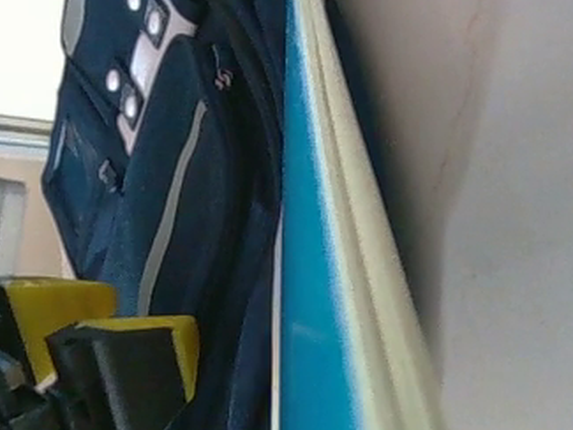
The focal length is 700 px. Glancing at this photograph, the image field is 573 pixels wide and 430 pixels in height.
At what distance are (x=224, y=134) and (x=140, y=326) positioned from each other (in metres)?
0.096

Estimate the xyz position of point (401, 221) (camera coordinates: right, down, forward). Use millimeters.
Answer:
(52, 3, 316)

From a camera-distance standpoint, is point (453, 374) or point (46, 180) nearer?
point (453, 374)

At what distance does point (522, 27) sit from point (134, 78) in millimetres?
238

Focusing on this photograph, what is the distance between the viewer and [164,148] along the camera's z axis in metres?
0.374

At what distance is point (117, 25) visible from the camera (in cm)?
44.6

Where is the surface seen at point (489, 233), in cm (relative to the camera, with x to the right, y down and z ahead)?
(7.9, 0.8, 27.3)

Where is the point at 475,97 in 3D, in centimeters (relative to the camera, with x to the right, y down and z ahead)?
(7.5, -4.6, 28.4)

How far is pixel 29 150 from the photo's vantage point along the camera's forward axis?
870 mm

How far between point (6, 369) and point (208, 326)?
0.108 metres

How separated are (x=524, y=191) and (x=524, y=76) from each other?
4.3 centimetres

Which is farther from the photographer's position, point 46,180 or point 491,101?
point 46,180

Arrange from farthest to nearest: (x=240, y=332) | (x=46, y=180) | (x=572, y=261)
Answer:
(x=46, y=180), (x=240, y=332), (x=572, y=261)

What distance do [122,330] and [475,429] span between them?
147 mm

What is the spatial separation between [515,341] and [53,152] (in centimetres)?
45.7

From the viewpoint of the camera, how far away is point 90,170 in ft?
1.705

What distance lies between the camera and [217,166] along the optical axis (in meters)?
0.327

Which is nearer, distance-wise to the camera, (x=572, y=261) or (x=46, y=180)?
(x=572, y=261)

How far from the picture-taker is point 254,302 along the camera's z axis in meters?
0.301

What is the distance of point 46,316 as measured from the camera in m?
0.339

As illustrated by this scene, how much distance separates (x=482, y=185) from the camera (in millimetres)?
277

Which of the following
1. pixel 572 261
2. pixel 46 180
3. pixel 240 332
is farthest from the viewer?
pixel 46 180

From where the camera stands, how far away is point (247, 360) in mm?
292
